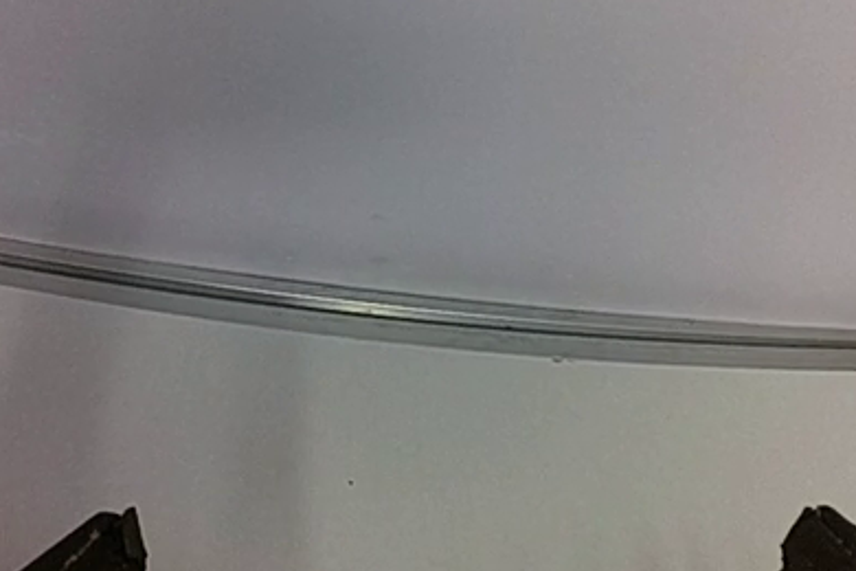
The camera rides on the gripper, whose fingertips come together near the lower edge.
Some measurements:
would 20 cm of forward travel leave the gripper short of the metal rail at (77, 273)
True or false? True.
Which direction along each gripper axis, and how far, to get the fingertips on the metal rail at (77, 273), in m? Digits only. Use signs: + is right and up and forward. [-0.220, -0.123, 0.263]
